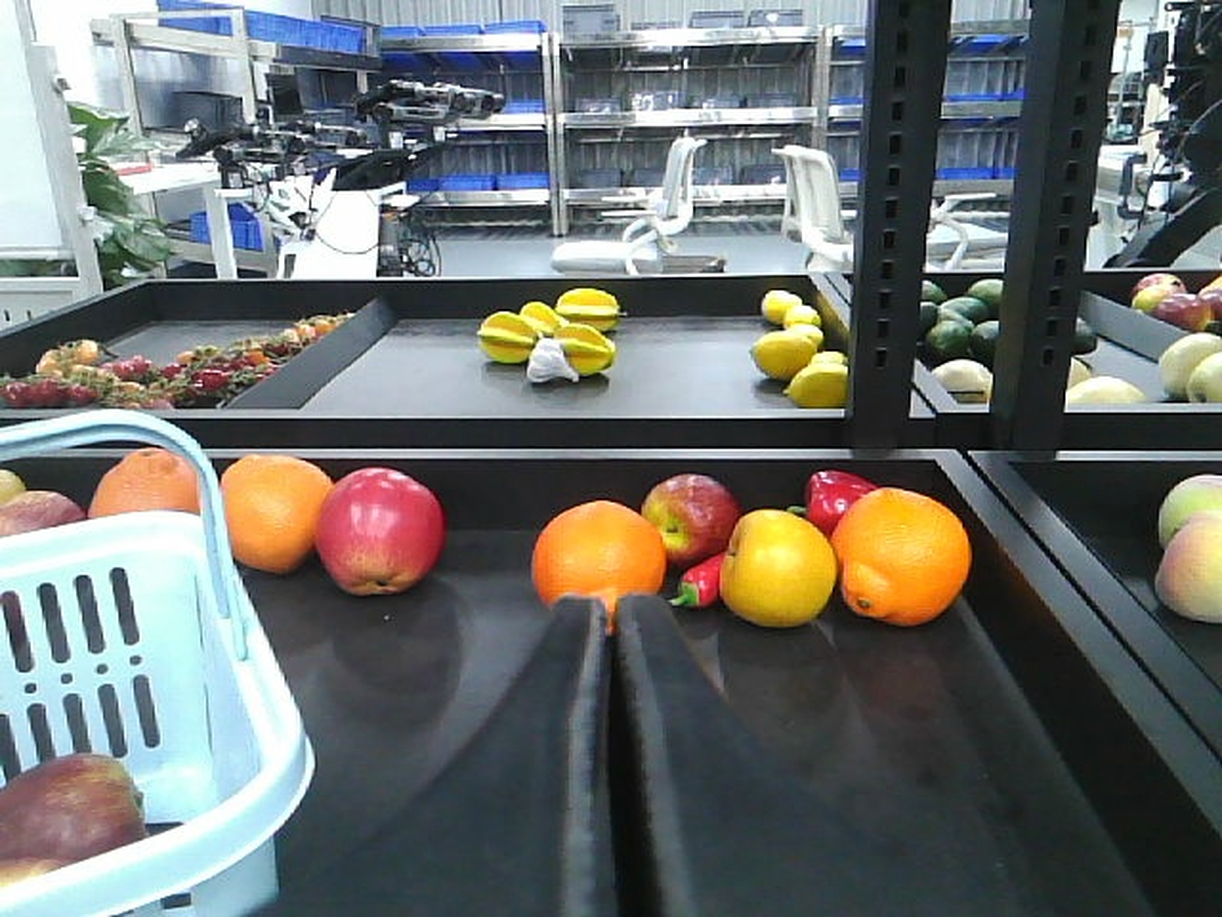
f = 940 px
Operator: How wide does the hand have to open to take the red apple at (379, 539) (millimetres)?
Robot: 93 millimetres
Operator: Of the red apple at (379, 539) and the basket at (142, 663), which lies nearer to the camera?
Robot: The basket
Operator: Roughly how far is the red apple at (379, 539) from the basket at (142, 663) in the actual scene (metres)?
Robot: 0.203 metres
